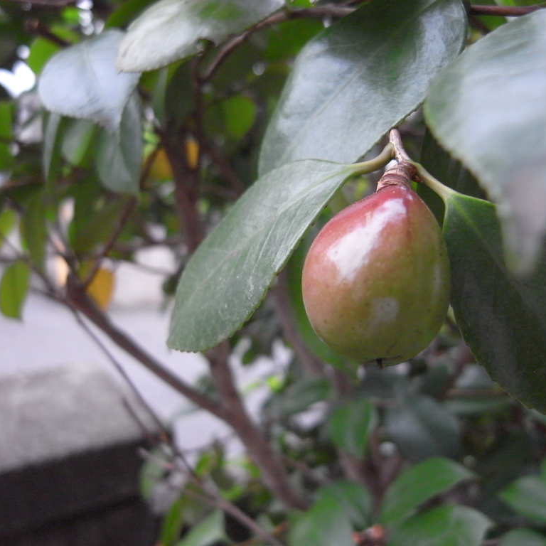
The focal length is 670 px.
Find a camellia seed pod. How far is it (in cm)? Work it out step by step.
Location: (379, 275)
Edges: (361, 361), (401, 163)
Span in pixels = sqrt((401 - 361)^2 + (361 - 163)^2) = 202 px
True span: about 4.4 cm
Depth = focal length * true span / span in pixels = 670 * 4.4 / 202 = 14.6 cm
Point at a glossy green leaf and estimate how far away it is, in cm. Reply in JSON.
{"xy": [539, 323], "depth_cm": 16.1}
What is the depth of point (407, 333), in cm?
14.7
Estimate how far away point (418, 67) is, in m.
0.171
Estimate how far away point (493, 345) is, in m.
0.162
